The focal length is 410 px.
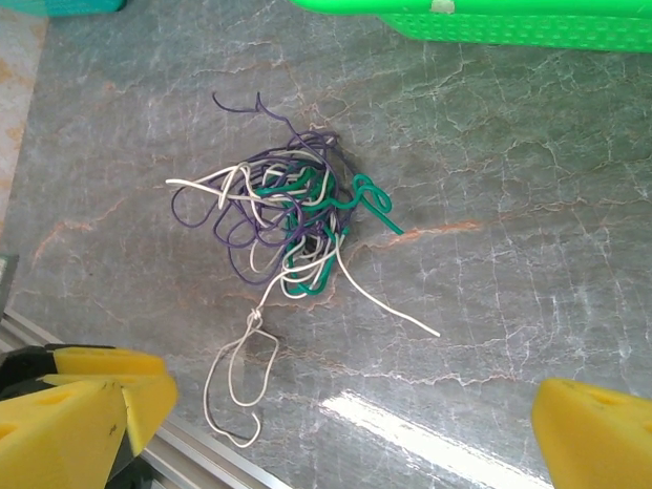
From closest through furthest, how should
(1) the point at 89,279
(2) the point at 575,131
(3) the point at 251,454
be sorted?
(2) the point at 575,131
(3) the point at 251,454
(1) the point at 89,279

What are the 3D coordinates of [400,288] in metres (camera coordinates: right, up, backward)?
(0.045, -0.026, -0.246)

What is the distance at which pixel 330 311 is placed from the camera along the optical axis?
268 mm

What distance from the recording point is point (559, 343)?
201 millimetres

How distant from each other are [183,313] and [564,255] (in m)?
0.276

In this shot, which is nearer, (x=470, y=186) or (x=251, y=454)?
(x=470, y=186)

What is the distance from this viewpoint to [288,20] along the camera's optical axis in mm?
312

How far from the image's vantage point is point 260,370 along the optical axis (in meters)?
0.291

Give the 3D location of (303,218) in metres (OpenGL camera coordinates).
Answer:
(-0.013, 0.015, -0.246)

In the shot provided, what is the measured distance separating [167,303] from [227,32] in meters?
0.236

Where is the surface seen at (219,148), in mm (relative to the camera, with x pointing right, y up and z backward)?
(-87, 79, -335)

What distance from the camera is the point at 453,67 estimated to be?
0.798ft

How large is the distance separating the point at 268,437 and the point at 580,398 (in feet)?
0.801

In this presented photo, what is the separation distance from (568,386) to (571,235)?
145 millimetres

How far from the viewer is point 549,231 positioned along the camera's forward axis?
8.21 inches

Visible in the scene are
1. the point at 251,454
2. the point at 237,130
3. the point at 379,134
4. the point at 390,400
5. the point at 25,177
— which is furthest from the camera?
the point at 25,177

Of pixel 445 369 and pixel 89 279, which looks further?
pixel 89 279

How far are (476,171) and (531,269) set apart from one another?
2.41 inches

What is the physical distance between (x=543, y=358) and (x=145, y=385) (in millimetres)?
200

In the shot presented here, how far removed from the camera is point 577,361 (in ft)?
0.645

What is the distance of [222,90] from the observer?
0.341 metres

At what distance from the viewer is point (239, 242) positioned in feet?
1.028

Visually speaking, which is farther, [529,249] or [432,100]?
[432,100]
